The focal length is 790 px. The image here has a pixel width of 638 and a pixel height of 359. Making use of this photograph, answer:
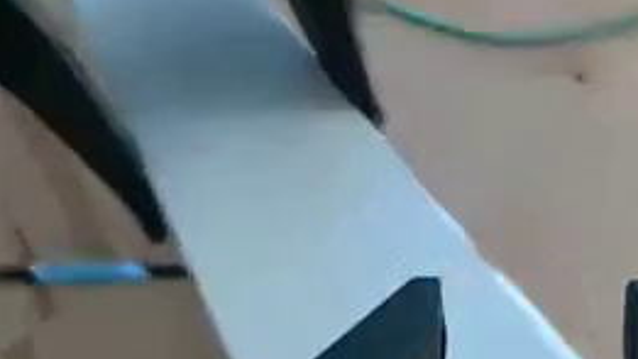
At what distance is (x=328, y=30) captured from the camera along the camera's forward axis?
0.192 metres

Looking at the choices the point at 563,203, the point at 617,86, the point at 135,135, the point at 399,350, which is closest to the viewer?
the point at 399,350

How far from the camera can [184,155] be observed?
0.192 metres

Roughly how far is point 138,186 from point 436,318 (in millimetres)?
117

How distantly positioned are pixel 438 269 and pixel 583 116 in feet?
0.394

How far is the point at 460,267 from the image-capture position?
0.484ft

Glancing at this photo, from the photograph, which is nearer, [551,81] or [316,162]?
[316,162]

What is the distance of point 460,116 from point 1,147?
0.603ft

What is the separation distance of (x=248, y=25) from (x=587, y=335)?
12.5 cm

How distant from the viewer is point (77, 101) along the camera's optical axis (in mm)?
186

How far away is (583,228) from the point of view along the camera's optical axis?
0.708 ft

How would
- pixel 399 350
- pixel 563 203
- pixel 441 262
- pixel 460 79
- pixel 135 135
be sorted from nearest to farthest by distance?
pixel 399 350 → pixel 441 262 → pixel 135 135 → pixel 563 203 → pixel 460 79

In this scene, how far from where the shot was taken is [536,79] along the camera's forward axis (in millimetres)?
263

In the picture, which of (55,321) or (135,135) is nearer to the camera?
(135,135)

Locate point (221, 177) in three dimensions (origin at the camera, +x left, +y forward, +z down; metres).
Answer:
(0.021, 0.183, -0.001)

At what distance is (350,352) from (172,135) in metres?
0.128

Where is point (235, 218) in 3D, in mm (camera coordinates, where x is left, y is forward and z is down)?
(16, 172, 8)

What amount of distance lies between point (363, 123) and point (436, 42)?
0.119 m

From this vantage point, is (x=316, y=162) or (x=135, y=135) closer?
(x=316, y=162)

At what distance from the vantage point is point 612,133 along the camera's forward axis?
23.6 centimetres

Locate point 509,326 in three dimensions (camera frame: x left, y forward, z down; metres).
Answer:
(-0.033, 0.136, 0.026)

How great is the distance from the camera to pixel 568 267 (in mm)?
209

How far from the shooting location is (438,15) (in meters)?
0.304
